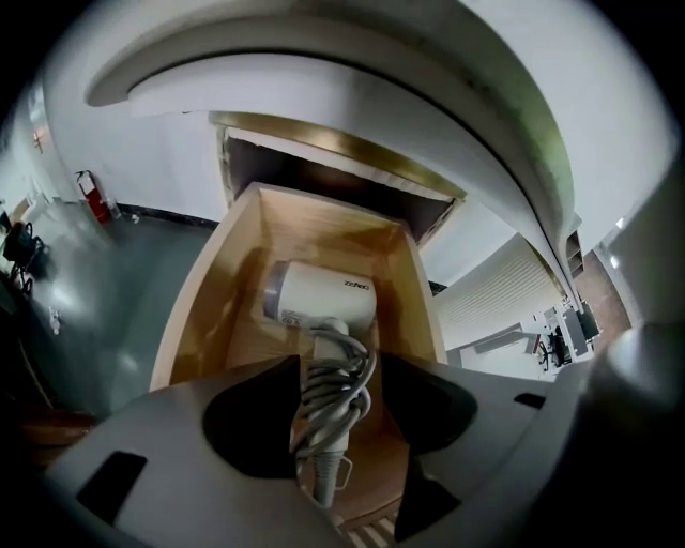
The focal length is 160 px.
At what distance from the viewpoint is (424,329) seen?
15.9 cm

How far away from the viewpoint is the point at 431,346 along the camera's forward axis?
0.14 m

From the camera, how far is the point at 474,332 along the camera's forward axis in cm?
54.1

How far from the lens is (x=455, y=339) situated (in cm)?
62.5

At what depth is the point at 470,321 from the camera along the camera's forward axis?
542 millimetres

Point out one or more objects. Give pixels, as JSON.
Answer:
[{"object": "grey cord", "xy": [334, 397]}, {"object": "drawer", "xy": [194, 311]}, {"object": "hair dryer", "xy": [319, 299]}]

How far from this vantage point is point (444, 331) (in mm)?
658
